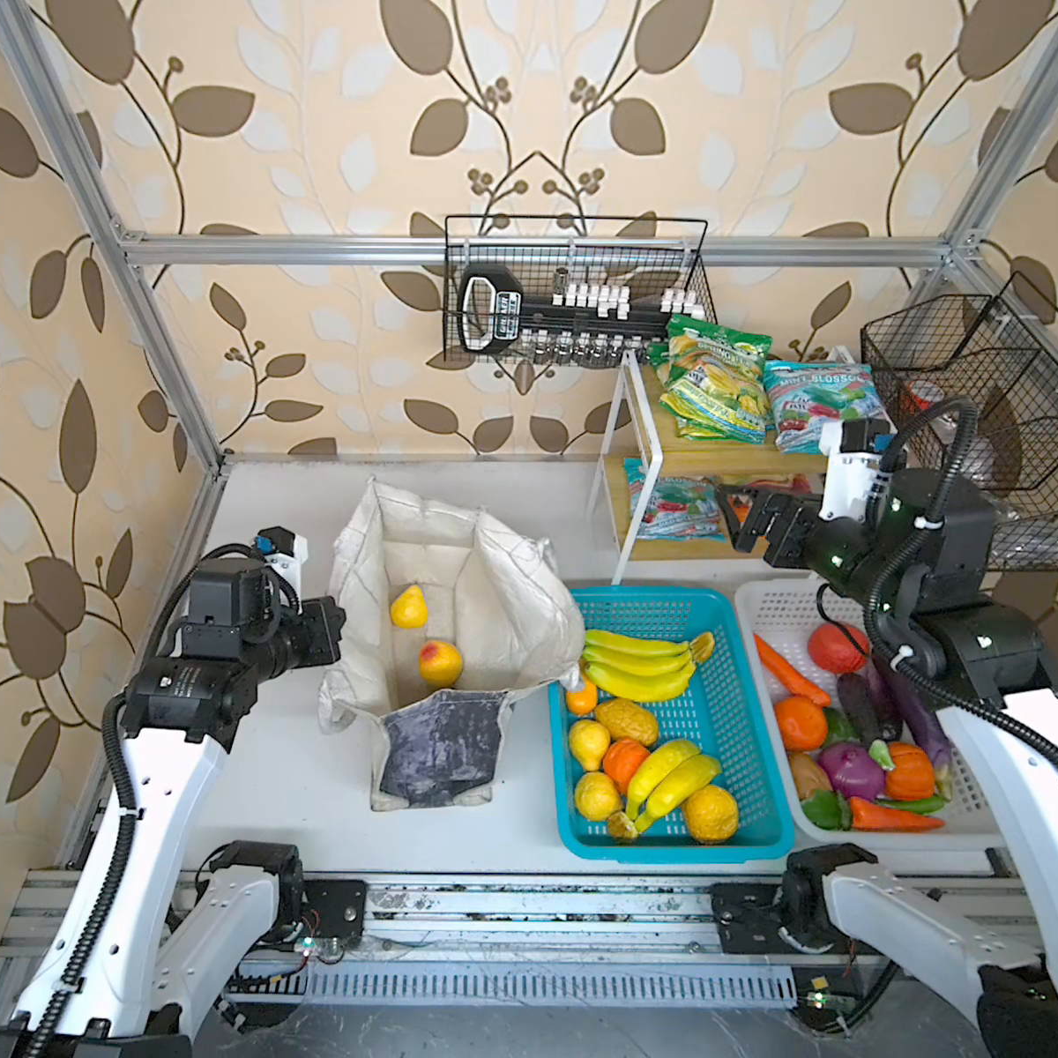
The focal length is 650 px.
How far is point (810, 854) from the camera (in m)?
0.682
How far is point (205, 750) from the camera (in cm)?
47.4
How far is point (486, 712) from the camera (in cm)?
70.4
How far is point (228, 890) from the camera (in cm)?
60.8
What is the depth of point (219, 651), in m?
0.547
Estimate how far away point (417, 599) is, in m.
0.979
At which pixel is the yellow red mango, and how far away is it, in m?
(441, 663), 0.906 m
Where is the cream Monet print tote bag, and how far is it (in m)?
(507, 599), 0.847 m
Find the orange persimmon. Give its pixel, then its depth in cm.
(623, 758), 81.4 cm
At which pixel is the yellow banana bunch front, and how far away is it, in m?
(670, 774), 0.786 m
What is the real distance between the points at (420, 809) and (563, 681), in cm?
29.0
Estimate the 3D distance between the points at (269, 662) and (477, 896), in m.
0.410
